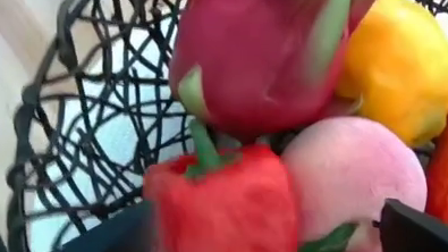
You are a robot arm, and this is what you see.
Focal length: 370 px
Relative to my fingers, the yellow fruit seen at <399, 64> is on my right.
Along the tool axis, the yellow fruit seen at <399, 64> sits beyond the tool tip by 10.1 centimetres.
